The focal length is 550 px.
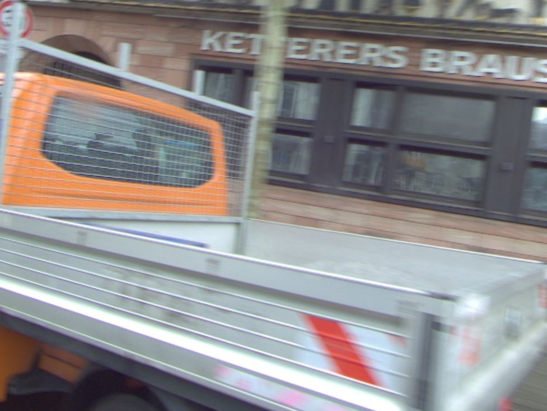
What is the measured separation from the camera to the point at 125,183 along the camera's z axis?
282cm

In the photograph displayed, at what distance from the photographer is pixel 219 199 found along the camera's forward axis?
353 centimetres

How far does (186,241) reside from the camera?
325 centimetres

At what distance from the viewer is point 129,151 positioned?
279 cm

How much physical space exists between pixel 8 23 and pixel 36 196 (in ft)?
23.6

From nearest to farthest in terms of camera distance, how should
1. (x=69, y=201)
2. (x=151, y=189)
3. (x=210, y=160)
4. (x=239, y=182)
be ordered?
(x=69, y=201)
(x=151, y=189)
(x=210, y=160)
(x=239, y=182)

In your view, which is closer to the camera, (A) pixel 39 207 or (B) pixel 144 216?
(A) pixel 39 207

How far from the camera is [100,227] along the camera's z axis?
2.67m

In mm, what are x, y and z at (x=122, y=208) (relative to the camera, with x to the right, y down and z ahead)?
(-773, 12, 2880)

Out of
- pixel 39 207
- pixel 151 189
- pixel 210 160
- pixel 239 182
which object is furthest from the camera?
pixel 239 182

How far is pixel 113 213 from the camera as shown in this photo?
283 cm

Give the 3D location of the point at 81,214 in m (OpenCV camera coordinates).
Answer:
(-0.92, 0.04, 2.69)

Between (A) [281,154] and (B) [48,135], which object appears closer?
(B) [48,135]

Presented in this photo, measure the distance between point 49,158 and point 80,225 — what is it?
328 millimetres

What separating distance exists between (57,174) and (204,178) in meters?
0.93

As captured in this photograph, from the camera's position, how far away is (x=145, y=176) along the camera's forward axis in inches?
114

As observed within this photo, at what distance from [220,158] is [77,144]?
3.06 ft

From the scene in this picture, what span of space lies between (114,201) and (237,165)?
3.13ft

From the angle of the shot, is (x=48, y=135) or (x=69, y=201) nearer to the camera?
(x=48, y=135)

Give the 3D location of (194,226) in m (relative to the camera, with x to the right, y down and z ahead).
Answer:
(-0.46, 0.12, 3.30)

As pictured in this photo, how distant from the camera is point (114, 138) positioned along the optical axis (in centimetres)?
272

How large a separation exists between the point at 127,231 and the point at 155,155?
1.42 feet

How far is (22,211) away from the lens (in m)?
2.55
